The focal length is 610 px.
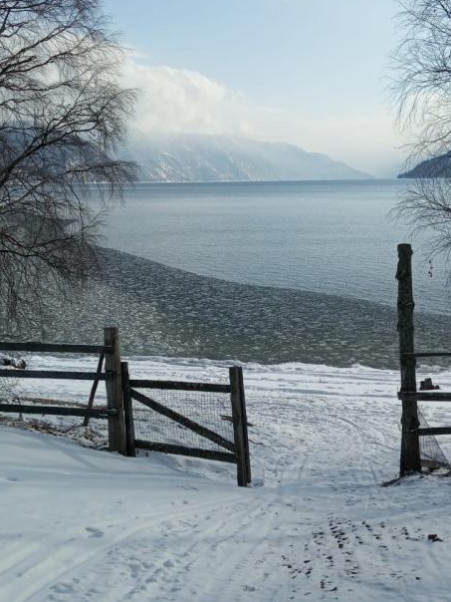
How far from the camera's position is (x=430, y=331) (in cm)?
2664

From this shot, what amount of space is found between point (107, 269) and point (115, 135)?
30504mm

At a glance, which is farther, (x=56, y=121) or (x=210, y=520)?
(x=56, y=121)

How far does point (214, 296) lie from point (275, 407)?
20864 millimetres

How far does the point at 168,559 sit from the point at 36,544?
1073mm

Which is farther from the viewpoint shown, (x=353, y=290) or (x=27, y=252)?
(x=353, y=290)

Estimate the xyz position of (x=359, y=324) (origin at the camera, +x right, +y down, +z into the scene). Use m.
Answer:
(6.18, 1.09, 28.16)

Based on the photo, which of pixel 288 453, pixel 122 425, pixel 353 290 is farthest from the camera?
pixel 353 290

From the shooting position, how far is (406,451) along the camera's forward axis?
27.6 ft

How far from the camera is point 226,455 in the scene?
806cm

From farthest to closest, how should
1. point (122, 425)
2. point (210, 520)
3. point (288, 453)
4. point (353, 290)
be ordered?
point (353, 290)
point (288, 453)
point (122, 425)
point (210, 520)

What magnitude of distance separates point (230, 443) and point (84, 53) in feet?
25.0

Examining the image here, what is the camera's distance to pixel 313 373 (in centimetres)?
1968

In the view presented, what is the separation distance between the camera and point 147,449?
27.5 feet

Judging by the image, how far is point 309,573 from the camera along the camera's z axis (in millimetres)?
4616

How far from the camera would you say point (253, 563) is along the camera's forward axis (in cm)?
487

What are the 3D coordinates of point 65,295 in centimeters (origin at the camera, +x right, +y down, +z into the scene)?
(-322, -10, 1227)

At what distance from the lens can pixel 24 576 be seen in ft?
14.2

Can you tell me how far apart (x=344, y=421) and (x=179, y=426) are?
18.2 ft

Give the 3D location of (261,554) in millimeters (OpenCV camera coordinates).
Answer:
(301, 2129, 5094)

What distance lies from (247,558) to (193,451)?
3.23m

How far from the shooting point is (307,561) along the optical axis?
489cm

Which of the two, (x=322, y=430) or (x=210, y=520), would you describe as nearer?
(x=210, y=520)
